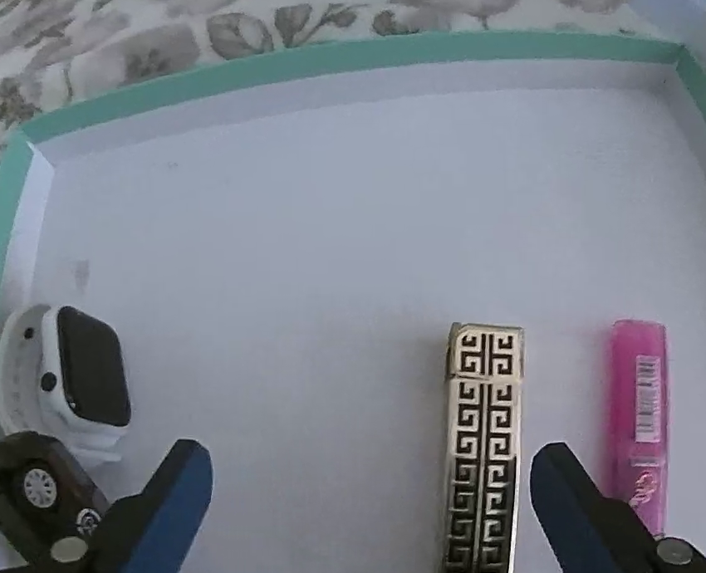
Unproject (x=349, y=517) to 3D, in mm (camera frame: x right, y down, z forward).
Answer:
(-1, 66, 136)

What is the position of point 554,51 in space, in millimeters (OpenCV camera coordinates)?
(80, -95, 179)

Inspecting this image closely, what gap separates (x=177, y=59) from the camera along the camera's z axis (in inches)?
8.74

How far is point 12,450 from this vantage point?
10.7 centimetres

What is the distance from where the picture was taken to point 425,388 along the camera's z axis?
15.0cm

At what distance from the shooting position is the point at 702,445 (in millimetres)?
133

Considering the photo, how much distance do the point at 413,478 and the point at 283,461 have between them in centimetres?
3.9

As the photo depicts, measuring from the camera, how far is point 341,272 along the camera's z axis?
0.168 m

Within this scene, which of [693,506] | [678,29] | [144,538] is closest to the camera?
[144,538]

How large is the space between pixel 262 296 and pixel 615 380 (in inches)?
4.55

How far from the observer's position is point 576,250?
165mm

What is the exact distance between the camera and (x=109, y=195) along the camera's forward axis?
7.52 inches

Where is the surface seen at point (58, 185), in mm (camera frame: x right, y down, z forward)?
(-131, -46, 197)

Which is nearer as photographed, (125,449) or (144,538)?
(144,538)

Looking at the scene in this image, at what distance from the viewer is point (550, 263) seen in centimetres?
16.3

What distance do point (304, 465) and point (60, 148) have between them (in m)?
0.169

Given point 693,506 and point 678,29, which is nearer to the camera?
point 693,506

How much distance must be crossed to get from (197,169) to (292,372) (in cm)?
9.1

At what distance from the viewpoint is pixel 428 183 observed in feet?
0.588

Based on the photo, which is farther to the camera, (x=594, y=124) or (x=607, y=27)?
(x=607, y=27)

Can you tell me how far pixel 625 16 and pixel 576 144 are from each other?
0.117 m

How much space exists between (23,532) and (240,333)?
0.093 metres

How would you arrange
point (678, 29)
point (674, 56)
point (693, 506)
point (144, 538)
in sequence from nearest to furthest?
point (144, 538) < point (693, 506) < point (674, 56) < point (678, 29)
